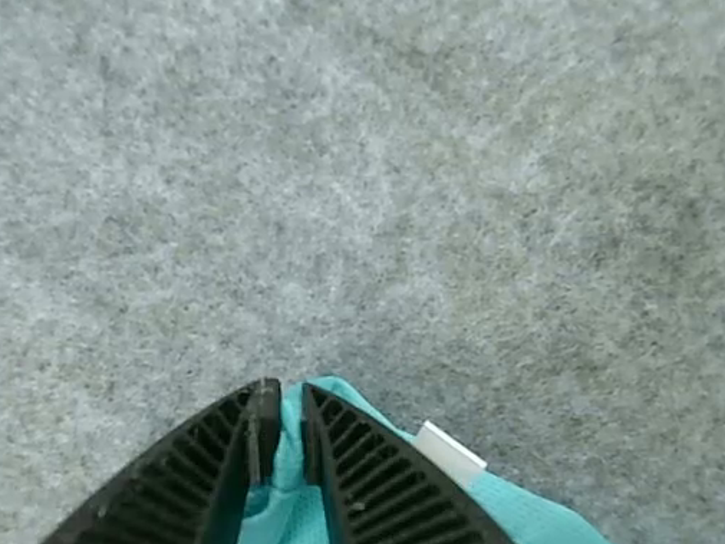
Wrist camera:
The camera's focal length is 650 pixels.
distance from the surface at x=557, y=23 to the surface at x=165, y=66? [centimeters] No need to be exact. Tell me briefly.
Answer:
The surface at x=557, y=23 and the surface at x=165, y=66 sit about 8 cm from each other.
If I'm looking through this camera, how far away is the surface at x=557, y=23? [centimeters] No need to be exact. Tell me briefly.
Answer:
From the lens, the surface at x=557, y=23 is about 14 cm away.
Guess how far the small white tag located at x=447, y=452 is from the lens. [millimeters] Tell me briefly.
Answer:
Measured from the camera, the small white tag located at x=447, y=452 is 144 mm away.
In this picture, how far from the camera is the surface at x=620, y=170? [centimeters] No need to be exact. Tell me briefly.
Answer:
The surface at x=620, y=170 appears at a camera distance of 14 cm.
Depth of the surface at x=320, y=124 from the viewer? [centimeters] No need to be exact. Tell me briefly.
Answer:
Along the camera's viewing axis, the surface at x=320, y=124 is 14 cm out.
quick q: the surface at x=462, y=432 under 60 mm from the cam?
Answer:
No.
